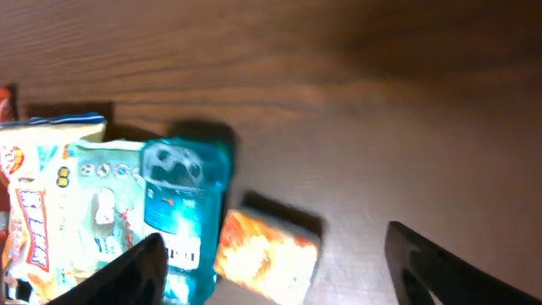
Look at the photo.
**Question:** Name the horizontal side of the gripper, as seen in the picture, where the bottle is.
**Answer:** Left.

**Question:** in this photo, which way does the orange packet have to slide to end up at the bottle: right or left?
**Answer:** Left.

